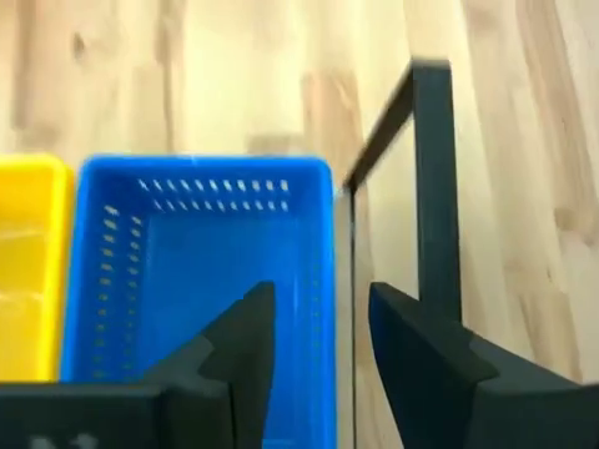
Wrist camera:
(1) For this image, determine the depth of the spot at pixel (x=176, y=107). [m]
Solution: 0.333 metres.
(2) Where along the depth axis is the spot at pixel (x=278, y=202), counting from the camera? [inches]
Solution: 10.2 inches.
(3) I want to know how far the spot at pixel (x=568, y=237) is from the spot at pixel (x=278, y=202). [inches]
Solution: 9.7 inches.
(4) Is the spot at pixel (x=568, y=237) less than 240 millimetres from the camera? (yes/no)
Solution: No.
